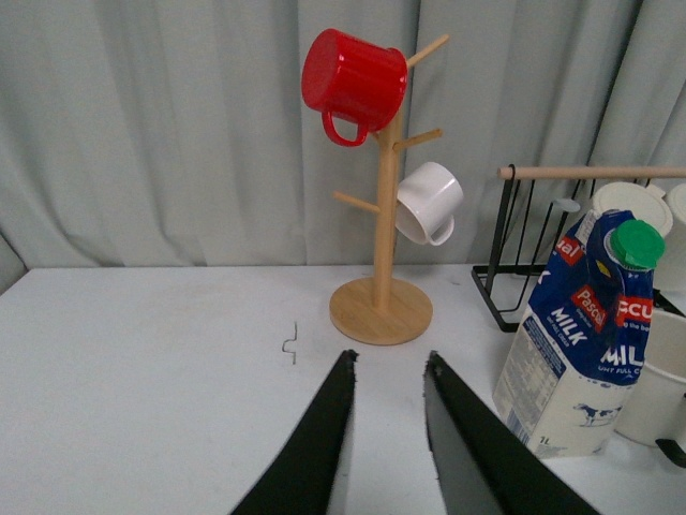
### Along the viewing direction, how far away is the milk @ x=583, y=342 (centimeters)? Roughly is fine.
30 cm from the camera.

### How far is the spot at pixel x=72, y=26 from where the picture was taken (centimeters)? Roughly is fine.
I'd say 42 cm.

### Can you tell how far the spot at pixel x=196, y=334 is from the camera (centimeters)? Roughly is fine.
About 50 cm.

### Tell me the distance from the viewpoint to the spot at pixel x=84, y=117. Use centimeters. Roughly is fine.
It's about 47 cm away.

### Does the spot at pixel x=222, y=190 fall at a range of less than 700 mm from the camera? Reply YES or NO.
YES

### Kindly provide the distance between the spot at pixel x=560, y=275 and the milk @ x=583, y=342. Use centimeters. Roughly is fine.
I get 6 cm.

